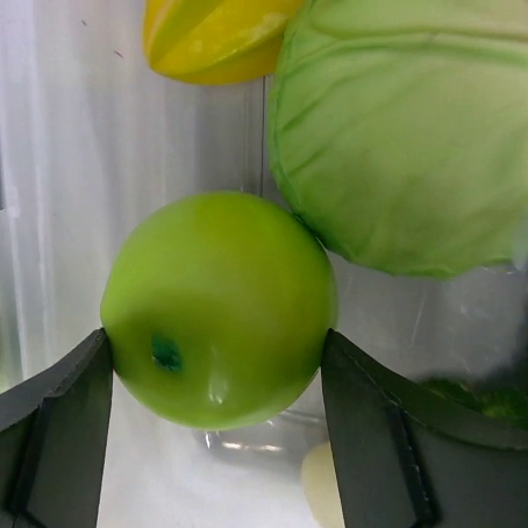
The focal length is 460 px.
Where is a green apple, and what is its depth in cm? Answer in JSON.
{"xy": [219, 308], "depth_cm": 12.2}
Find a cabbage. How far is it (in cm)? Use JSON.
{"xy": [432, 127], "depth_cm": 10.5}
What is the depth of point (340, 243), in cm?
13.6
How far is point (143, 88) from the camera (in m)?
0.218
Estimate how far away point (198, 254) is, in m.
0.125
